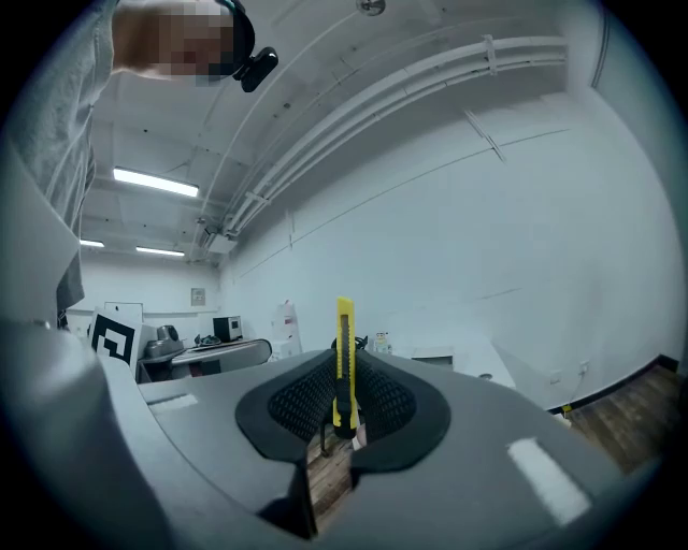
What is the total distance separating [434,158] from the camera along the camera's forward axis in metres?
1.126

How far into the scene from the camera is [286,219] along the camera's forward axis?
2332 mm

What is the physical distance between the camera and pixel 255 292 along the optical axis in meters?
2.768

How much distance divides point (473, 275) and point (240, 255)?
4.274 meters

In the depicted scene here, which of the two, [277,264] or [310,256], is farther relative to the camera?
[277,264]

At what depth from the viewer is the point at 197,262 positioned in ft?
13.811

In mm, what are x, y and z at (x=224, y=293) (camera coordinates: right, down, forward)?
(-3661, 719, 4179)

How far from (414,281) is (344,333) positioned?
119.5 cm

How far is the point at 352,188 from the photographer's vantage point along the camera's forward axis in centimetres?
163.7

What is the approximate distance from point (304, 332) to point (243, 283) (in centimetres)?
223.6

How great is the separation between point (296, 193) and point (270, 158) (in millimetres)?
725

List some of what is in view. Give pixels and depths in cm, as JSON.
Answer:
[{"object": "yellow utility knife", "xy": [345, 329], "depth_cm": 10.9}]

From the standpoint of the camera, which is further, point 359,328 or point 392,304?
point 359,328

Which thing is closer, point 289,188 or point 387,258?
point 387,258

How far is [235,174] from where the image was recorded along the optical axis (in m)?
2.349

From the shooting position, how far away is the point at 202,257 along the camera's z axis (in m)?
4.073

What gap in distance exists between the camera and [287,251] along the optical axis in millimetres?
2220

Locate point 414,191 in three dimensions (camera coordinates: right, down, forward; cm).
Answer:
(57.9, -66.1, 122.9)
